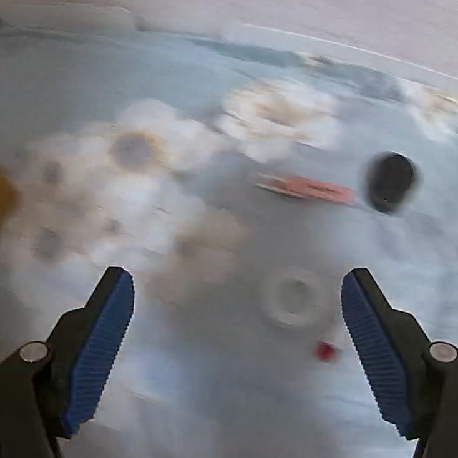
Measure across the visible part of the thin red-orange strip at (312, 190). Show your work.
True size ≈ 6.6 cm
Edges: (263, 180), (351, 198)
Size in the image = √((351 - 263)² + (198 - 180)²) = 90 px
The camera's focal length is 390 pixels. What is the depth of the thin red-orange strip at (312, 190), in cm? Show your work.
Depth = focal length × true size / size in the image = 390 × 6.6 / 90 = 28.6 cm
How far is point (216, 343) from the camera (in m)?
0.222
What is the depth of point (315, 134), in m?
0.305
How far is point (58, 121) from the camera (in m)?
0.332
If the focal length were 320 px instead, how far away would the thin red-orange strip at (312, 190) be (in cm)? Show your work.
Depth = focal length × true size / size in the image = 320 × 6.6 / 90 = 23.5 cm
